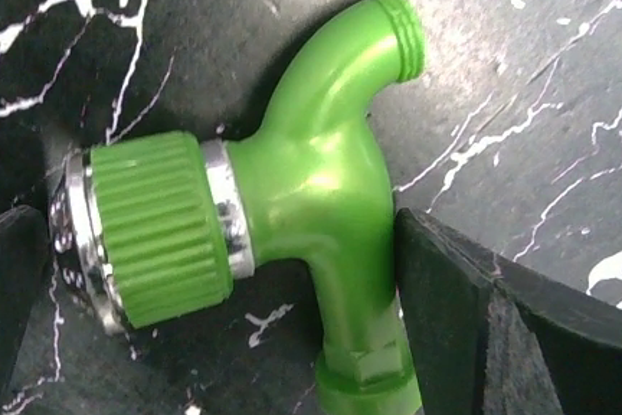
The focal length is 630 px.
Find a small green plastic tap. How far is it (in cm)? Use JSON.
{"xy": [213, 208], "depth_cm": 12.1}
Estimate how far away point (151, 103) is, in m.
0.145
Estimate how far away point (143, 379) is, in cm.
16.8
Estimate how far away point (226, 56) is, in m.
0.143
